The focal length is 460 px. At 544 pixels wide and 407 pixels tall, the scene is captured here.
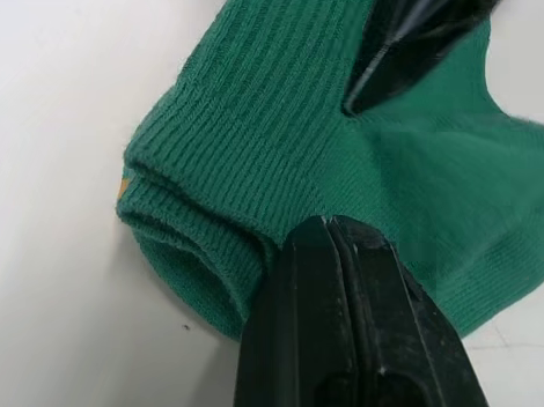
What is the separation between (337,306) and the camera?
0.064m

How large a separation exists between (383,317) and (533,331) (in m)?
0.080

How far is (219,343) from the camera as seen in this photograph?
10.0 centimetres

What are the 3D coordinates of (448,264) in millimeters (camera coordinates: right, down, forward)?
(40, 14, 102)

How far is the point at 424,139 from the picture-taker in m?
0.105

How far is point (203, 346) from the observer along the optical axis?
3.94 inches

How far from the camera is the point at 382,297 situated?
0.065 m

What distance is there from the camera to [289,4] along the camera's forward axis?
3.37 inches

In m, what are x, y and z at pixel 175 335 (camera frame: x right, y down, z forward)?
(-0.021, 0.029, 0.100)

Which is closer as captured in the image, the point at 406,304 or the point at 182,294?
the point at 406,304

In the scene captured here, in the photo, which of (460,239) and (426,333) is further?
(460,239)

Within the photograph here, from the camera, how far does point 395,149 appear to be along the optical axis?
10.6 cm

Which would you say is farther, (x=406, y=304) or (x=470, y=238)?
(x=470, y=238)

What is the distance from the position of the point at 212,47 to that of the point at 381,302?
0.054 metres

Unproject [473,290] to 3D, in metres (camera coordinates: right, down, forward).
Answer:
(0.049, 0.021, 0.109)

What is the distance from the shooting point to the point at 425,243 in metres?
0.101

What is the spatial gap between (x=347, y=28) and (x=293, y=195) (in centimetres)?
3.8

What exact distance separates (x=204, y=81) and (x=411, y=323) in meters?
0.053

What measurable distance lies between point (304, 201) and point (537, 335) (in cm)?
7.6

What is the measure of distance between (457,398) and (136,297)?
2.77 inches

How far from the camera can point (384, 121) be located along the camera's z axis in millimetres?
107
